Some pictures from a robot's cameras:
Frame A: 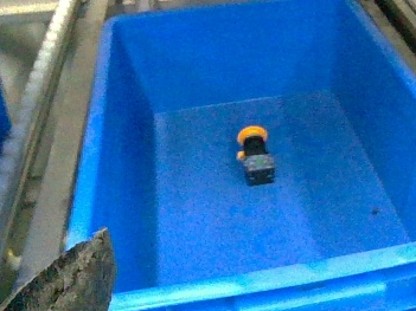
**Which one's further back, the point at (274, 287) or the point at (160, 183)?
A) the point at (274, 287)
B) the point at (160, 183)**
B)

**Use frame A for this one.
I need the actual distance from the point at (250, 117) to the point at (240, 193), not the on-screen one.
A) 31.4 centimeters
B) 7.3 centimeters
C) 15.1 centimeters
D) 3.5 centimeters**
C)

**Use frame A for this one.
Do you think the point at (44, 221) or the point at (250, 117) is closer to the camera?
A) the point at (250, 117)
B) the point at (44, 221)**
B)

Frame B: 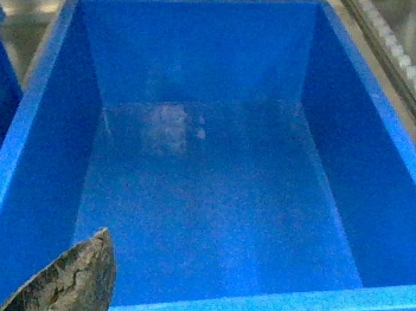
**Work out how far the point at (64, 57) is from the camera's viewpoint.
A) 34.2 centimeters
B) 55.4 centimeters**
B)

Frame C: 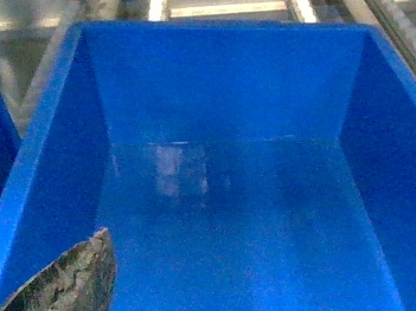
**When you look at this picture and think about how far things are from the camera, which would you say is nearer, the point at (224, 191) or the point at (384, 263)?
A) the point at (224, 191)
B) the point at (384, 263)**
B)

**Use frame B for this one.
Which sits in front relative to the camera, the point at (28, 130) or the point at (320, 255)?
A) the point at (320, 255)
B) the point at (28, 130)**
B)

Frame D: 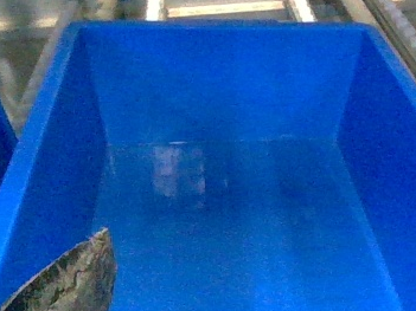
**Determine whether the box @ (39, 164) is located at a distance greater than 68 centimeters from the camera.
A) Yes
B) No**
B)

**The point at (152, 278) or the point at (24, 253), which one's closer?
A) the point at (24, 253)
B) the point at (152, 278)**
A)

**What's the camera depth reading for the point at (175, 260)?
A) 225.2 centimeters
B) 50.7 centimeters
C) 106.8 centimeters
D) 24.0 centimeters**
B)

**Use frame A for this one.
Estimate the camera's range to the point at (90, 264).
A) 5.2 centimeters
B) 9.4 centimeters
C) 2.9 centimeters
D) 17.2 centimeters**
B)

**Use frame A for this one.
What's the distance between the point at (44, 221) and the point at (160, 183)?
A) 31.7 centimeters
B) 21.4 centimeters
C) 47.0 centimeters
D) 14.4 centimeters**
D)

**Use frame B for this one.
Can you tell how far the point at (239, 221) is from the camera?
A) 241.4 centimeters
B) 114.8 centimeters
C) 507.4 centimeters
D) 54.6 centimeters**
D)

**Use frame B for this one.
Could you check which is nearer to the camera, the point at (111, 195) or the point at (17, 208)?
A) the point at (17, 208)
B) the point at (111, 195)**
A)

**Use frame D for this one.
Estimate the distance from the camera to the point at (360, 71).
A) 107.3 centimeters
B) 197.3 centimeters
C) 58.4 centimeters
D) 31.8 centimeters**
C)

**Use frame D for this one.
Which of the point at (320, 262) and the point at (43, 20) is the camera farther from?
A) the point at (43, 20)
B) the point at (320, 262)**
A)

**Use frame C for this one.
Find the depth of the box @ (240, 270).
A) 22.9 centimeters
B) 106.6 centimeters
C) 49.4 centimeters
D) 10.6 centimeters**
C)

